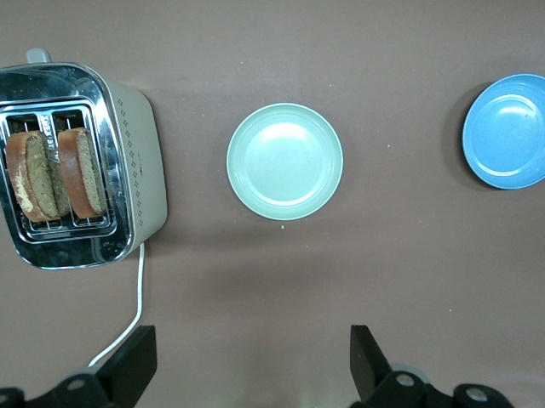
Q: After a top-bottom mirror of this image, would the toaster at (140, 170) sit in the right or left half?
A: left
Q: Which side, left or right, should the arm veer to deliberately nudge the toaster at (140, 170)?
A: left
